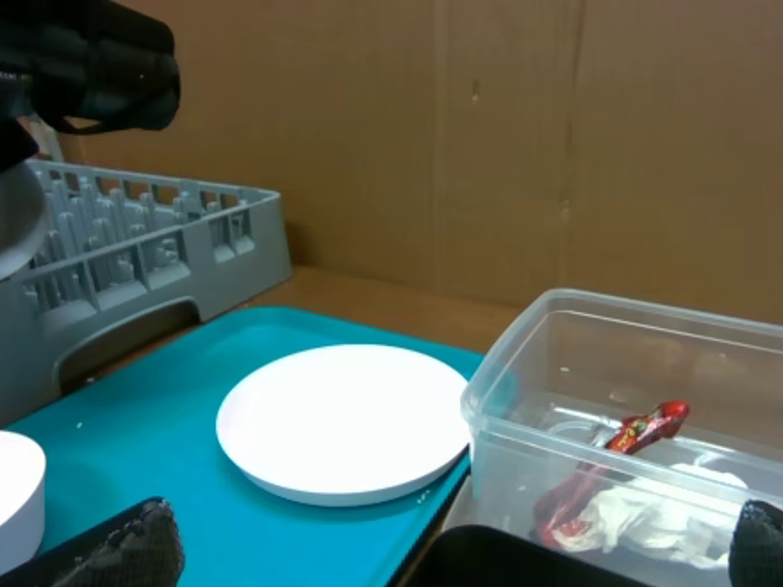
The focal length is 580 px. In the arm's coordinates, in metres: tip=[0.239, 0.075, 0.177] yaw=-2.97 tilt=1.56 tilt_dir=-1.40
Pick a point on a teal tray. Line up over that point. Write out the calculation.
Teal tray: at (293, 562)
Going straight down, the gripper lands: below the image
Offset right in the image ≈ -0.082 m
Offset up in the image ≈ 0.157 m
Image right, in the arm's axes = (cos(yaw), sin(yaw)) = (cos(-2.97), sin(-2.97)) = (-0.985, -0.171)
Image up, in the arm's axes = (-sin(yaw), cos(yaw)) = (0.171, -0.985)
Move = offset right × image right + offset up × image up = -0.082 × (-0.985, -0.171) + 0.157 × (0.171, -0.985) = (0.108, -0.141) m
Goal = tip + move = (0.239, 0.075) + (0.108, -0.141) = (0.347, -0.066) m
Length of the move = √(0.108² + (-0.141)²) = 0.178 m
Lined up to begin with (within 0.02 m)? 0.178 ≥ 0.02, so no
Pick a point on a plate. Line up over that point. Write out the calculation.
Plate: at (341, 425)
Going straight down, the gripper lands: below the image
Offset right in the image ≈ -0.078 m
Offset up in the image ≈ 0.278 m
Image right, in the arm's axes = (cos(yaw), sin(yaw)) = (cos(-2.97), sin(-2.97)) = (-0.985, -0.171)
Image up, in the arm's axes = (-sin(yaw), cos(yaw)) = (0.171, -0.985)
Move = offset right × image right + offset up × image up = -0.078 × (-0.985, -0.171) + 0.278 × (0.171, -0.985) = (0.124, -0.260) m
Goal = tip + move = (0.239, 0.075) + (0.124, -0.260) = (0.363, -0.185) m
Length of the move = √(0.124² + (-0.260)²) = 0.288 m
Lined up to begin with (within 0.02 m)? 0.288 ≥ 0.02, so no
